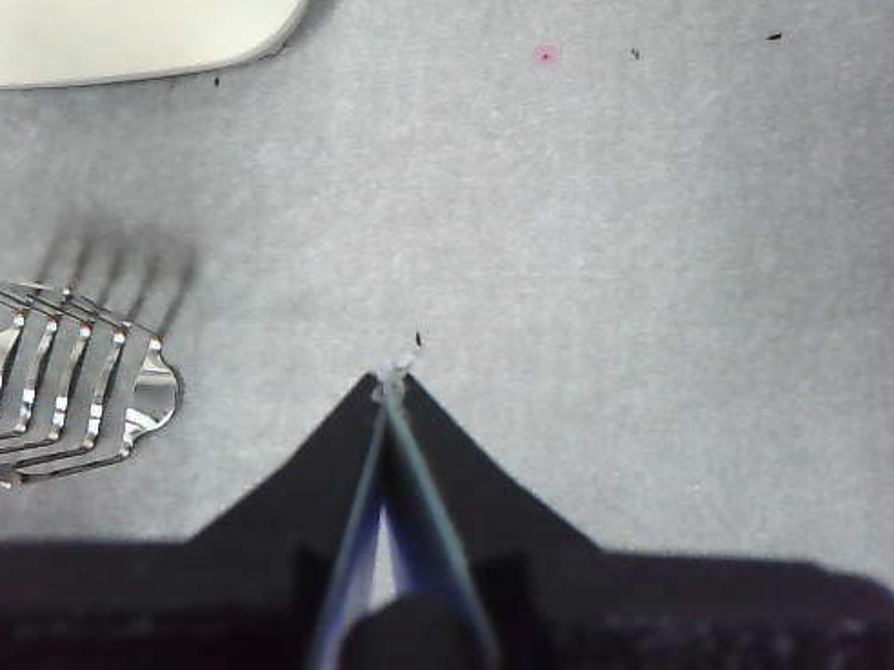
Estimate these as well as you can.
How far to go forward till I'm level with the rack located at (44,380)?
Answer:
~21.0 cm
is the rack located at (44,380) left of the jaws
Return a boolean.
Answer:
True
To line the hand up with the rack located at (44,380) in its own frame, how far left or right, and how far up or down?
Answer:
16.2 cm to the left, then 12.6 cm down
